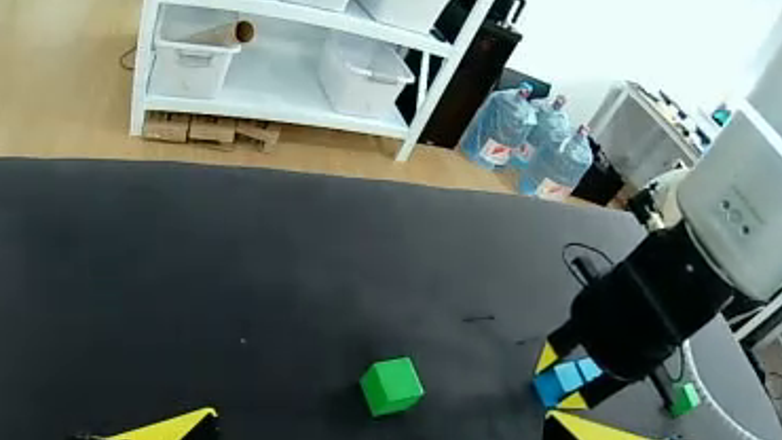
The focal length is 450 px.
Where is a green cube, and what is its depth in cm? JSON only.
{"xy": [389, 383], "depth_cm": 29.4}
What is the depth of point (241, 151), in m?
1.58
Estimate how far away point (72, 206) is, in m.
0.30
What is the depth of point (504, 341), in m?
0.41
